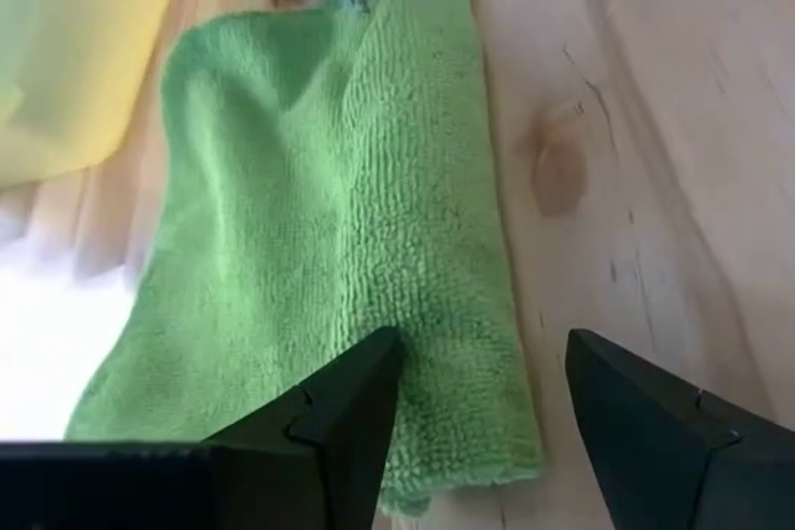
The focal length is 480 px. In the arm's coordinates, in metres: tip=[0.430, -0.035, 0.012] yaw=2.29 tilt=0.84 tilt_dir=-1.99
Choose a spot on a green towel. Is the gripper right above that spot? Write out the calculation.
Green towel: at (305, 171)
Where the gripper would land: (498, 356)
Offset right in the image ≈ -0.069 m
Offset up in the image ≈ 0.073 m
Image right, in the arm's axes = (cos(yaw), sin(yaw)) = (cos(2.29), sin(2.29)) = (-0.659, 0.752)
Image up, in the arm's axes = (-sin(yaw), cos(yaw)) = (-0.752, -0.659)
Move = offset right · image right + offset up · image up = -0.069 · (-0.659, 0.752) + 0.073 · (-0.752, -0.659) = (-0.009, -0.100) m
Goal = tip + move = (0.430, -0.035) + (-0.009, -0.100) = (0.421, -0.135) m
Distance to move = √((-0.009)² + (-0.100)²) = 0.100 m
Lined up (within 0.02 m)? 0.100 ≥ 0.02, so no
